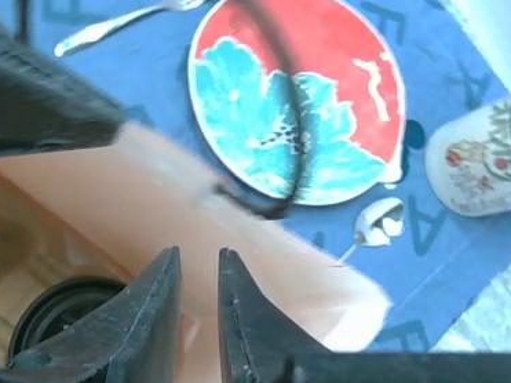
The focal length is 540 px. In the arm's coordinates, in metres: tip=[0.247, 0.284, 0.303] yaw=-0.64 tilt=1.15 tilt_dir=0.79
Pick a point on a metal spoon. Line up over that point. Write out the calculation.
Metal spoon: pixel (379, 222)
Where the gripper would land: (100, 310)
Offset right in the picture ≈ 0.248 m
Offset up in the picture ≈ 0.082 m
Picture right, in the arm's axes = (cos(yaw), sin(yaw)) = (cos(-0.64), sin(-0.64)) = (0.802, -0.597)
Picture up, in the arm's axes = (-sin(yaw), cos(yaw)) = (0.597, 0.802)
Move = offset right × picture right + offset up × picture up = 0.248 × (0.802, -0.597) + 0.082 × (0.597, 0.802) = (0.248, -0.082) m
New position = tip + move = (0.247, 0.284) + (0.248, -0.082) = (0.495, 0.202) m
Distance to move = √(0.248² + (-0.082)²) = 0.261 m
Lined up already (within 0.02 m)? 0.261 ≥ 0.02, so no
